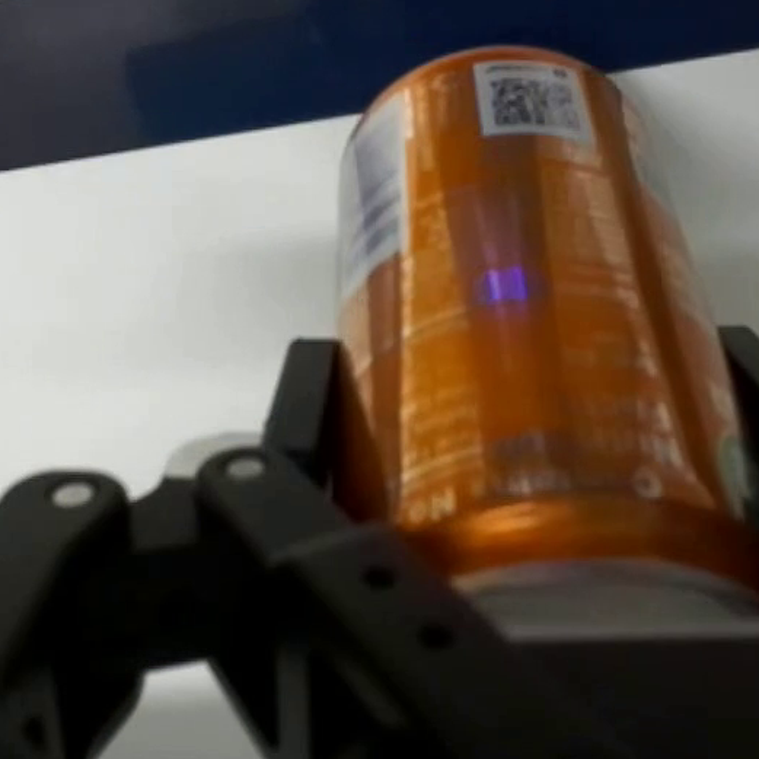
- how wide would u say the can is
Roughly is fine.
- The can is approximately 52 millimetres in width.
- Camera distance of the can? Roughly is fine.
- Judging by eye, the can is 146 millimetres from the camera.
